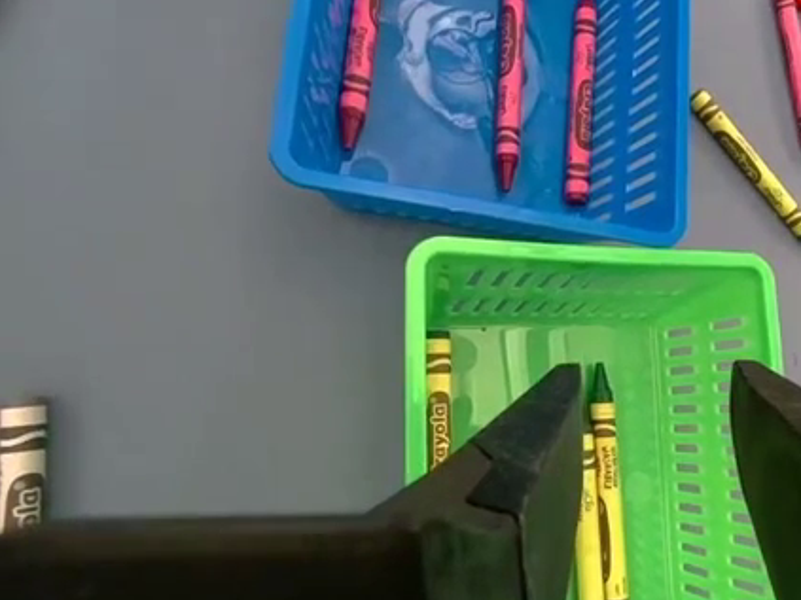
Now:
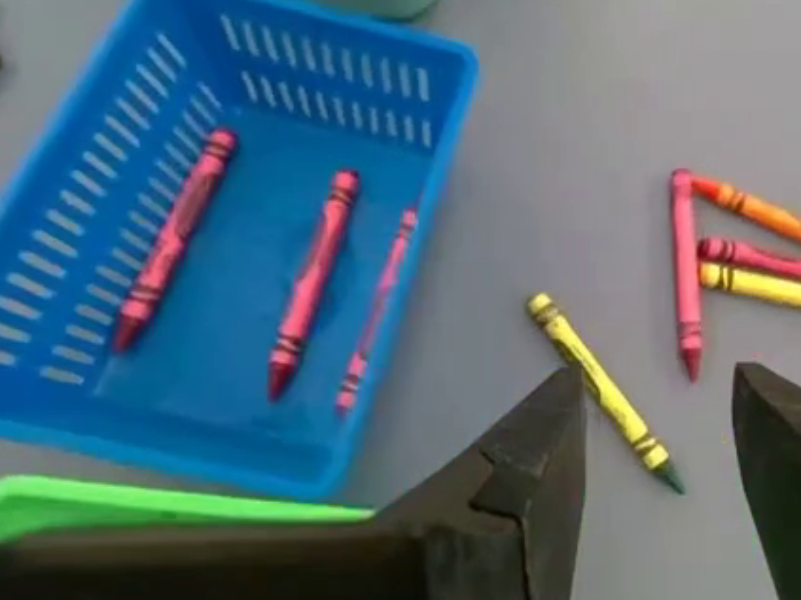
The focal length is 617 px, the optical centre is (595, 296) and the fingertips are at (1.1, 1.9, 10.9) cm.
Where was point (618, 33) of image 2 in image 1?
out of view
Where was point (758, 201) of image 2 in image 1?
out of view
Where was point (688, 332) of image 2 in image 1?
out of view
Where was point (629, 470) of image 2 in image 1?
[782, 238]
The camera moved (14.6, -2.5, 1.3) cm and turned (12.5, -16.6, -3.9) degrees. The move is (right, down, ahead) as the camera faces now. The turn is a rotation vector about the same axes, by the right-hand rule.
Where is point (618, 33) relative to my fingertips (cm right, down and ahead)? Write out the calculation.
In image 1: out of view, so can't triangulate
Depth by eye ~ 29.4 cm
Right of the camera = (x - centre x) * depth / focal length = (618 - 595) * 29.4 / 617 = 1.1 cm
Down from the camera = (y - centre y) * depth / focal length = (33 - 296) * 29.4 / 617 = -12.5 cm
From the fingertips = (right, down, depth) - fingertips = (1.1, -12.5, 29.4) - (1.1, 1.9, 10.9) = (0.0, -14.4, 18.5) cm
Between the fingers? no
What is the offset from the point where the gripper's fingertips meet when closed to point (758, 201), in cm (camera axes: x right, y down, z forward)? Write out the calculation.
In image 1: out of view, so can't triangulate
Depth by eye ~ 26.5 cm
Right of the camera = (x - centre x) * depth / focal length = (758 - 595) * 26.5 / 617 = 7.0 cm
Down from the camera = (y - centre y) * depth / focal length = (201 - 296) * 26.5 / 617 = -4.1 cm
From the fingertips = (right, down, depth) - fingertips = (7.0, -4.1, 26.5) - (1.1, 1.9, 10.9) = (5.9, -6.0, 15.6) cm
Between the fingers? no
